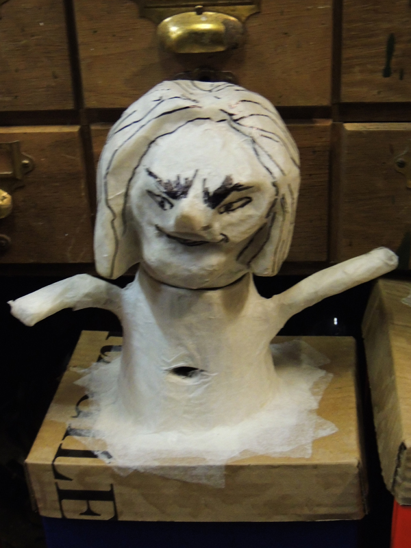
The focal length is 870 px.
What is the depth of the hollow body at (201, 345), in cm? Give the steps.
Edge pixels: (122, 325), (282, 326)
Physical size ≈ 9.4 cm
Size in pixels = √((282 − 122)² + (326 − 325)²) = 160 px
Distance from the camera = focal length × physical size / size in pixels = 870 × 9.4 / 160 = 51.1 cm
